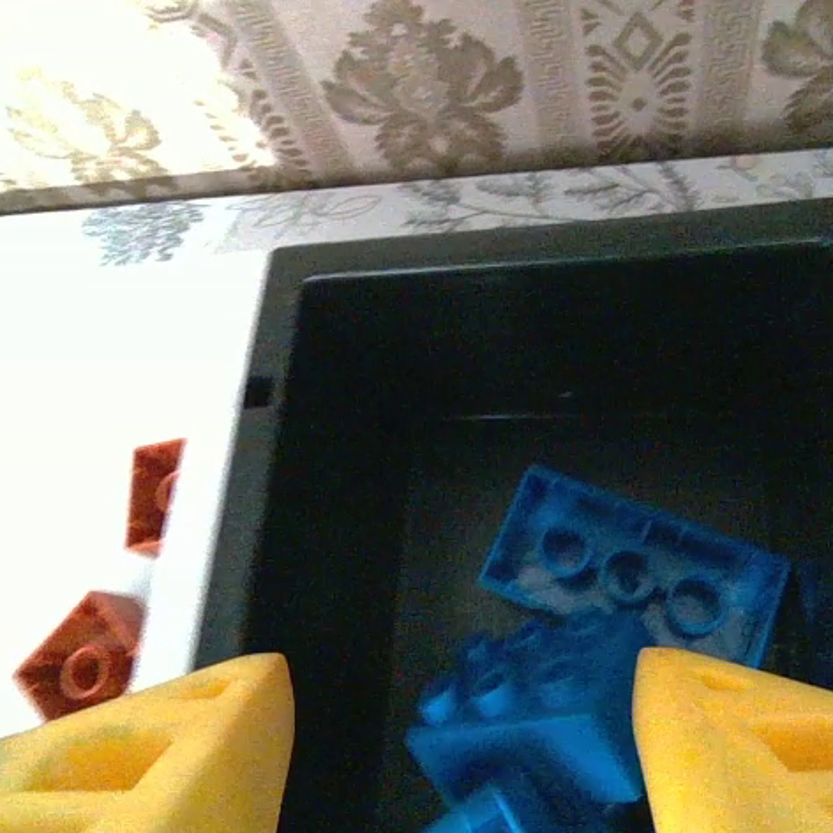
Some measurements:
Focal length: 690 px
Is the blue brick at pixel 577,547 less than 100 mm from the gripper's fingertips? Answer: Yes
